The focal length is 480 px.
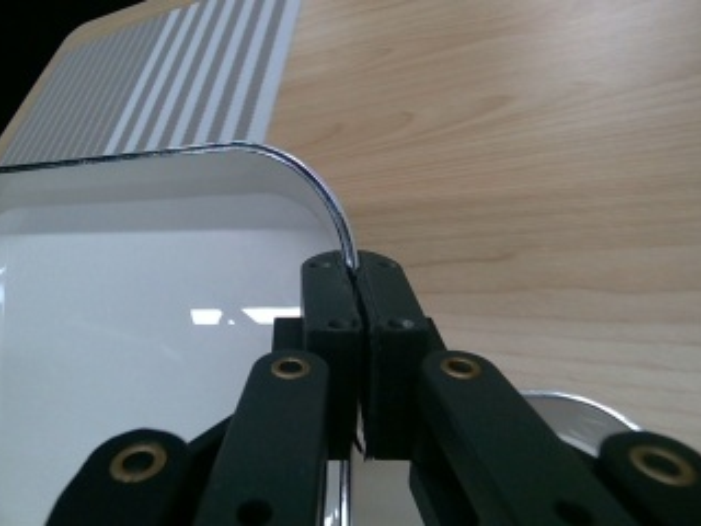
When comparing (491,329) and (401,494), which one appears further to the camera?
(491,329)

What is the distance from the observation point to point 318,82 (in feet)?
1.018

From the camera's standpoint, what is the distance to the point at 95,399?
152mm

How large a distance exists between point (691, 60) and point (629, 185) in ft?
0.239

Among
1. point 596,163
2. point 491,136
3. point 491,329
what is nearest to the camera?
point 491,329

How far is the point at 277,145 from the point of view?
0.290m

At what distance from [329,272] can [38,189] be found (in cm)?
13.0

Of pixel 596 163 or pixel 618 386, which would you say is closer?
pixel 618 386

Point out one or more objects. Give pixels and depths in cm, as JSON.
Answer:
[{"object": "tray", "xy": [130, 318], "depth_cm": 15.6}]

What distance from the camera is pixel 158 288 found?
156 mm

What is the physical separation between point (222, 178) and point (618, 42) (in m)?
0.215

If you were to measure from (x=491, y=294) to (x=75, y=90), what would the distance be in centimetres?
43.9

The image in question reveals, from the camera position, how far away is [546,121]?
0.234 m

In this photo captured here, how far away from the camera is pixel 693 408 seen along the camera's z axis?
0.159 metres

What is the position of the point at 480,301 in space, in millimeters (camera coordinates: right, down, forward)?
(52, 16, 199)

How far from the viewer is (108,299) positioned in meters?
0.159

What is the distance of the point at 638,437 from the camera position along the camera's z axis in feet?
0.204

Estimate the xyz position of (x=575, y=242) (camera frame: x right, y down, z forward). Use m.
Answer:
(0.090, -0.008, 0.200)
